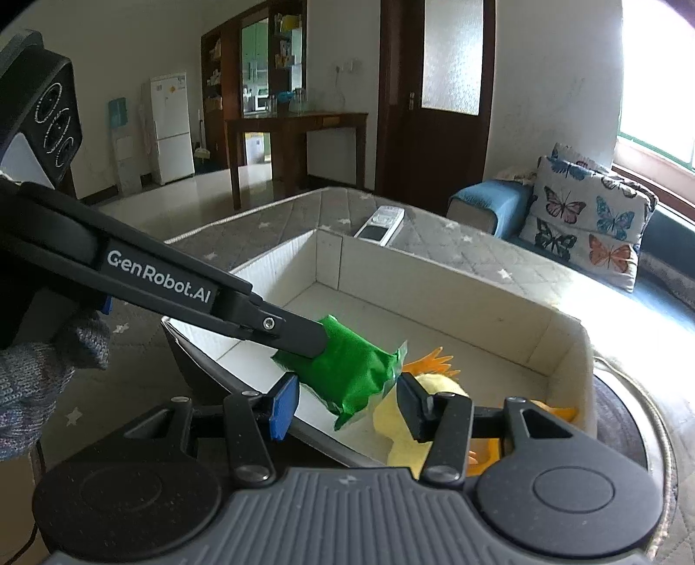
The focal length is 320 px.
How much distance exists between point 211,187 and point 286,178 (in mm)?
978

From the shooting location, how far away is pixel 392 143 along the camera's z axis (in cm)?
221.8

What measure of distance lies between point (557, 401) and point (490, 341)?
0.282 feet

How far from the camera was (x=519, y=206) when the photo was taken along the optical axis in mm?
1258

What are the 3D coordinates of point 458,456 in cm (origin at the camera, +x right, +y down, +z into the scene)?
(2.4, 3.4, 6.2)

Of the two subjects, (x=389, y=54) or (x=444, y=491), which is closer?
(x=444, y=491)

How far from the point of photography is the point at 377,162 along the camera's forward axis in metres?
2.300

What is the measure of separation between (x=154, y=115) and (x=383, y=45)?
8.938ft

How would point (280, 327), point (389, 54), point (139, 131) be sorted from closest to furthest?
1. point (280, 327)
2. point (389, 54)
3. point (139, 131)

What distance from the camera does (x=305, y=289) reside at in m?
0.350

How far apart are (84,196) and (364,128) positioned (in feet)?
11.319

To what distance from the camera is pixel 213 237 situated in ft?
1.622

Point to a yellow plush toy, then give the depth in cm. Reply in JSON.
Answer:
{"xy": [392, 421], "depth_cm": 18.1}

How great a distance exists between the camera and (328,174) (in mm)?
2664

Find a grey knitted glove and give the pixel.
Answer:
(39, 374)

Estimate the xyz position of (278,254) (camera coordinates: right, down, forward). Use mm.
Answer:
(-66, -45, 295)

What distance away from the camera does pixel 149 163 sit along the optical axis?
128.12 inches

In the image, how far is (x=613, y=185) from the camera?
100.3cm

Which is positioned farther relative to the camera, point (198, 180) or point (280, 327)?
point (198, 180)
